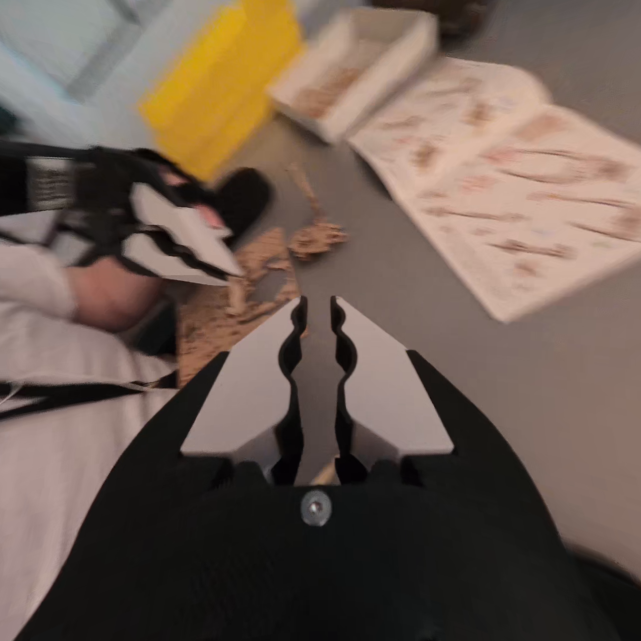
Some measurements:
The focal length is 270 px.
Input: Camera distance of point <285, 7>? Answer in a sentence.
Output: From the lens, point <285, 7> is about 38.2 cm away.
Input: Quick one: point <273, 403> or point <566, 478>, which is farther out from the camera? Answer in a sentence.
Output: Out of point <566, 478> and point <273, 403>, the one further from the camera is point <566, 478>.
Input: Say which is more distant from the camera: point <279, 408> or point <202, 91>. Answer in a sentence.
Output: Given point <279, 408> and point <202, 91>, the farther one from the lens is point <202, 91>.
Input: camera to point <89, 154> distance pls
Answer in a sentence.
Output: Point <89, 154> appears at a camera distance of 21.2 cm.
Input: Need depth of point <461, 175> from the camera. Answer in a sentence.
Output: Point <461, 175> has a depth from the camera of 24.9 cm.
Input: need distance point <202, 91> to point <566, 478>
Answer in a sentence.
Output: Point <566, 478> lies at a distance from point <202, 91> of about 58.5 cm.
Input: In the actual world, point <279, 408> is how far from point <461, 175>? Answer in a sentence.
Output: From point <279, 408> to point <461, 175> it is 27.5 cm.
